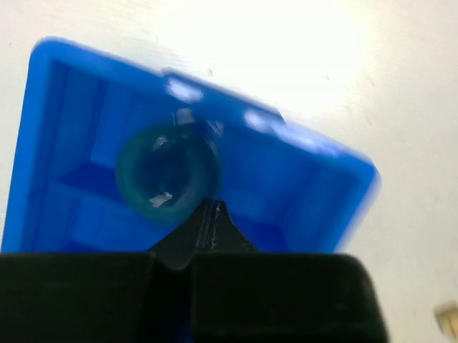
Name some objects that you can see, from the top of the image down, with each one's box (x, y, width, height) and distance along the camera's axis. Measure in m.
- blue plastic bin: [2, 39, 375, 213], 0.250 m
- teal round cup: [116, 125, 104, 97], 0.161 m

